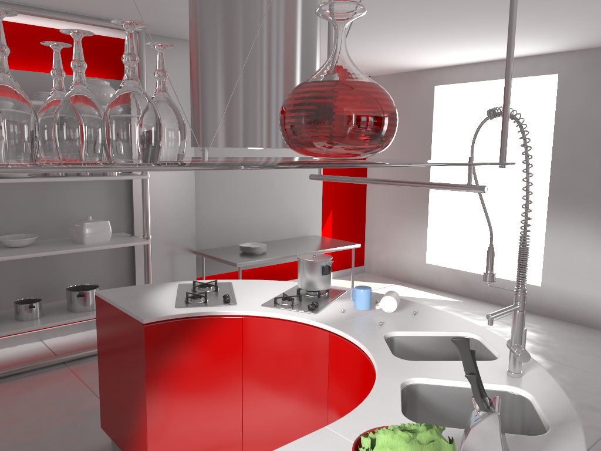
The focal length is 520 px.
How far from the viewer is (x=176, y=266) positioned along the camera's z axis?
15.8 feet

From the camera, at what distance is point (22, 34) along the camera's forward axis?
4.10m

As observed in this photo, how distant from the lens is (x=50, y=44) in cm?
64

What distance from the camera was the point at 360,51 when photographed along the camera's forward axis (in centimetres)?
506

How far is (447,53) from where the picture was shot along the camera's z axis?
510cm

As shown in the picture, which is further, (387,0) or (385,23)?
(385,23)

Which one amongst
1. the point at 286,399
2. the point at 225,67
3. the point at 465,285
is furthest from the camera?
the point at 465,285

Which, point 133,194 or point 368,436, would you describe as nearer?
point 368,436

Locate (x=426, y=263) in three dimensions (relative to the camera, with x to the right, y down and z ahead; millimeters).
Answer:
(1539, 461, 6334)

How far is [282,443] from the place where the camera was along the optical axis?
8.29 feet

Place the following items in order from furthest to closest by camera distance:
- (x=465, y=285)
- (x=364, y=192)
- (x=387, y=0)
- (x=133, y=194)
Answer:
(x=364, y=192), (x=465, y=285), (x=133, y=194), (x=387, y=0)

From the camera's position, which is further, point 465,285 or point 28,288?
point 465,285

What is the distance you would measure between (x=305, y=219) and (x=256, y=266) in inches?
32.5

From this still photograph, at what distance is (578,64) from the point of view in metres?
4.85

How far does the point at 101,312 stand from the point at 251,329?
0.86 metres

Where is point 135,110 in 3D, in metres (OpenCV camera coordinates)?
(-0.16, -0.11, 0.52)

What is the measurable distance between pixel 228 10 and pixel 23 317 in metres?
2.70

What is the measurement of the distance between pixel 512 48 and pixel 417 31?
3.62 m

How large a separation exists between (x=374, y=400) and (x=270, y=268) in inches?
176

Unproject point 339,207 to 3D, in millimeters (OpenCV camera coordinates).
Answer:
(500, -237, 6672)

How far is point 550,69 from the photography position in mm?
5053

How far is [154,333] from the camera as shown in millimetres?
2380

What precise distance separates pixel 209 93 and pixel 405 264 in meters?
4.70
